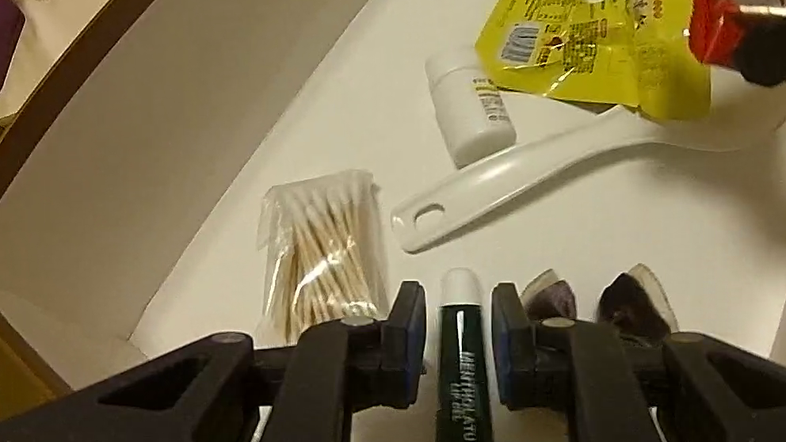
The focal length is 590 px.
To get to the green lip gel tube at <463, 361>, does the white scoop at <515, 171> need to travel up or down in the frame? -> down
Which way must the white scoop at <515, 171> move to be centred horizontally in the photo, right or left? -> left
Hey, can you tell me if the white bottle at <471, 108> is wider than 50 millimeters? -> no
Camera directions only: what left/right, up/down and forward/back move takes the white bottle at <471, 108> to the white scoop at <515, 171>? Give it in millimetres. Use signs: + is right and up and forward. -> 17, -25, -3
